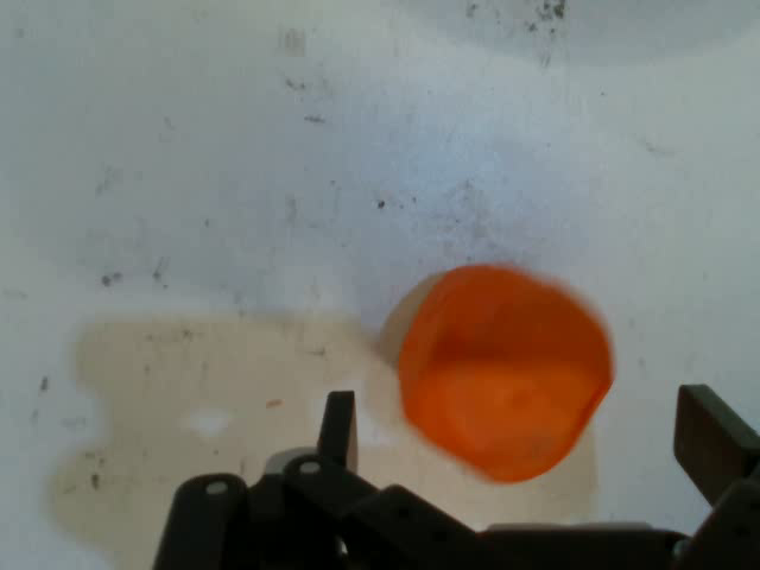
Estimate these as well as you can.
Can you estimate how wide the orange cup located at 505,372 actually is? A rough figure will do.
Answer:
7 cm
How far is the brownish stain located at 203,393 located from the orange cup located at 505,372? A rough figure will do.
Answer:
10 cm
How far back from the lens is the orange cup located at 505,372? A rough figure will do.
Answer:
21 cm
